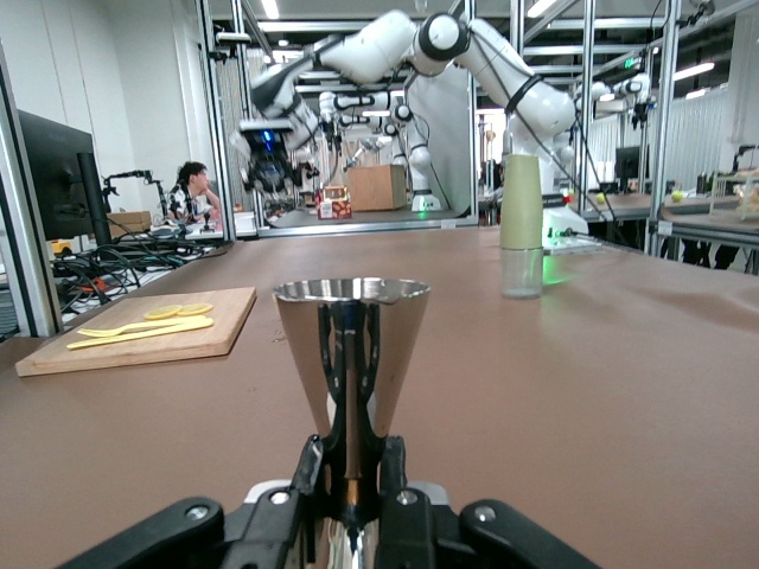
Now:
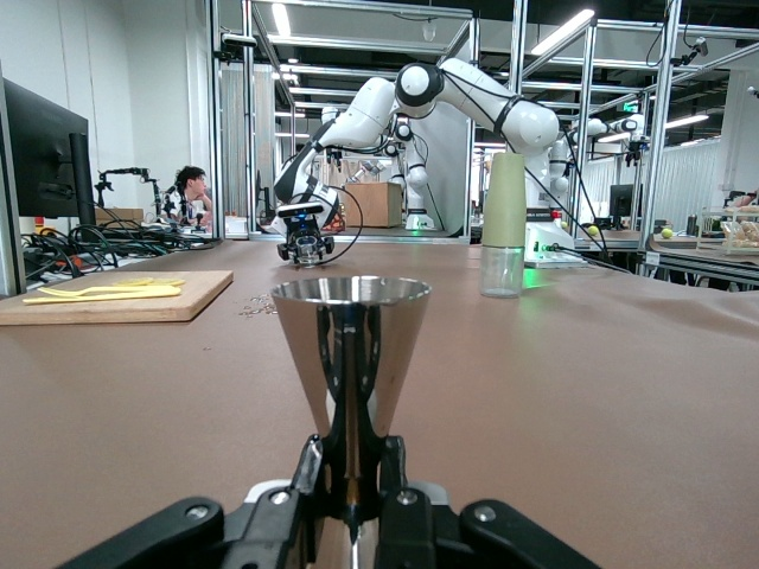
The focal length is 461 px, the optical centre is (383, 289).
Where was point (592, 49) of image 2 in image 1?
[592, 9]
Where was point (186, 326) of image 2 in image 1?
[225, 361]
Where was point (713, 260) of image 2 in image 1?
[727, 227]
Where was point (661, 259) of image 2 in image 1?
[673, 228]
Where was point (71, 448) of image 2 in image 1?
hidden
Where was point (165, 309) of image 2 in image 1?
[203, 346]
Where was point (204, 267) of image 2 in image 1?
[225, 282]
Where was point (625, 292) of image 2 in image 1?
[644, 284]
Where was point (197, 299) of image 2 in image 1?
[230, 329]
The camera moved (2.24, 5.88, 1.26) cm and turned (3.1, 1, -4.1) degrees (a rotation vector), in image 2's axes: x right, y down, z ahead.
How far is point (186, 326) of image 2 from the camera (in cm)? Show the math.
In image 1: (225, 361)
Lens distortion: small
With the camera's turn undone = (225, 361) rotated by (-3.1, -1, 4.1) degrees = (209, 375)
Disparity in y = 375 - 326 = 49 px
Pixels from centre = 375 - 289 = 86 px
Depth = (focal length * move down - pixels from centre * move ahead) / disparity = (461 * 5.88 - 86 * 1.26) / 49 = (2710.68 - 108.36) / 49 = 2602.32 / 49 = 53.1 cm
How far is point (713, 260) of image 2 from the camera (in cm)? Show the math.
In image 1: (727, 227)
Lens distortion: small
With the camera's turn undone = (727, 227) rotated by (-3.1, -1, 4.1) degrees = (716, 277)
Disparity in y = 277 - 260 = 17 px
Pixels from centre = 277 - 289 = -12 px
Depth = (focal length * move down - pixels from centre * move ahead) / disparity = (461 * 5.88 - (-12) * 1.26) / 17 = (2710.68 - (-15.12)) / 17 = 2725.8 / 17 = 160.3 cm
